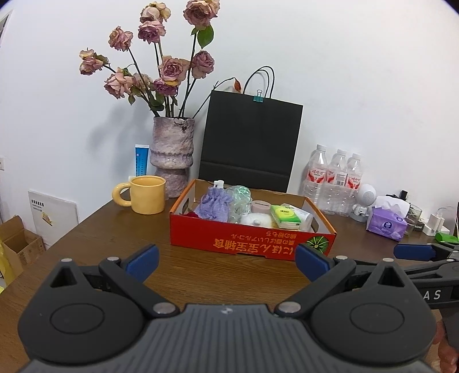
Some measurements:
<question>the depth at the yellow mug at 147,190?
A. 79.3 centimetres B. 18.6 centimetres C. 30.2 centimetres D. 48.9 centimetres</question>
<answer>D</answer>
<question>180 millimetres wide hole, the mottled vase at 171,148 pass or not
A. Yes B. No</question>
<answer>A</answer>
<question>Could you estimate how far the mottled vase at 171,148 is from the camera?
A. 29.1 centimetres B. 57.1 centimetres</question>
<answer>B</answer>
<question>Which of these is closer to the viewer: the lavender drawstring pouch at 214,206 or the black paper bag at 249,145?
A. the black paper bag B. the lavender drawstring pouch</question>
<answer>B</answer>
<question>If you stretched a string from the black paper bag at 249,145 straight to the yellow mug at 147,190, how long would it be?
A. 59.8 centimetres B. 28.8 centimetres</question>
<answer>B</answer>
